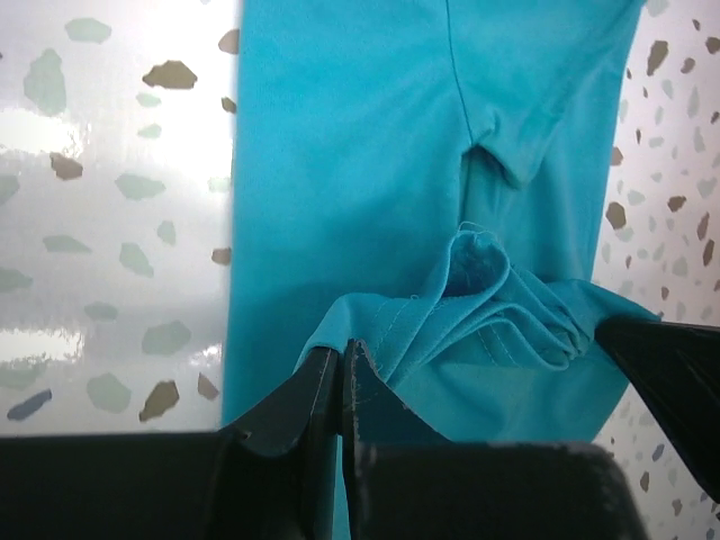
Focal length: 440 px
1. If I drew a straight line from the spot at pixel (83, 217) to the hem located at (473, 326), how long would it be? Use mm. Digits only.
153
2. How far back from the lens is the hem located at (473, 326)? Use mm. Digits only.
165
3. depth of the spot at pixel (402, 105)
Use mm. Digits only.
207
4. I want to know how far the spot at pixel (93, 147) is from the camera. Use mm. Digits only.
163
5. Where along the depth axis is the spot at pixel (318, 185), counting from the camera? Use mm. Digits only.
197
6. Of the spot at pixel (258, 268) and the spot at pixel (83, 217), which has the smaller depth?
spot at pixel (83, 217)
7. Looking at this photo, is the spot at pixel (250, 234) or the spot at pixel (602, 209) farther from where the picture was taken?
spot at pixel (602, 209)
